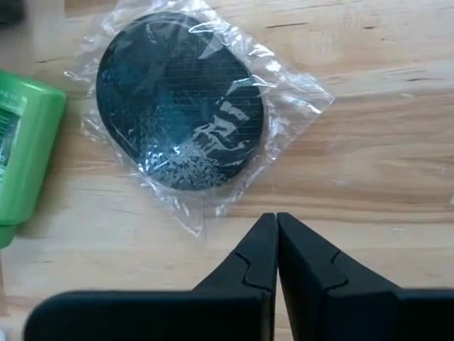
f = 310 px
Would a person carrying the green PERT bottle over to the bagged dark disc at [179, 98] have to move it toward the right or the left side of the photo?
right

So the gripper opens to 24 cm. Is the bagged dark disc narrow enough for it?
yes

